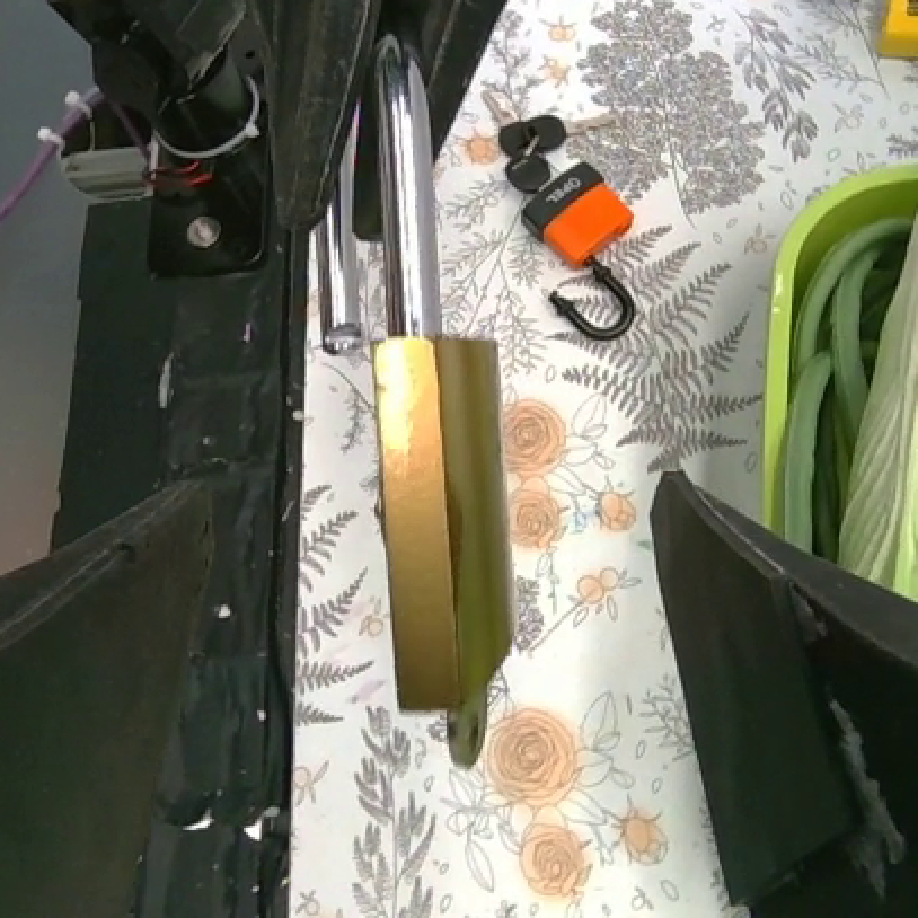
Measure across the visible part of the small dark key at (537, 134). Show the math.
Physical span ≈ 3.6 cm
Opposite edges: (502, 144), (565, 128)
Span in the image = √((565 - 502)² + (144 - 128)²) = 65 px
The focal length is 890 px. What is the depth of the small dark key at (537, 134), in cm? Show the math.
Depth = focal length × physical span / span in the image = 890 × 3.6 / 65 = 49.3 cm
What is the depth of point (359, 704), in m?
0.404
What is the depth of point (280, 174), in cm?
13.9
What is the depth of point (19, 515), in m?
0.463
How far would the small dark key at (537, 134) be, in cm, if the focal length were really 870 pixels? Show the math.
Depth = focal length × physical span / span in the image = 870 × 3.6 / 65 = 48.2 cm
